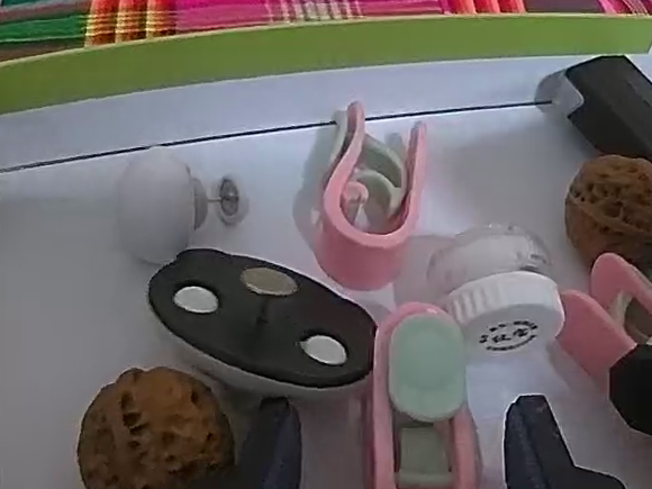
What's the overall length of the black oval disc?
4.6 cm
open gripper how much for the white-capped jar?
2.3 cm
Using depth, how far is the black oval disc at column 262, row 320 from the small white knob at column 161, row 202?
3.6 cm
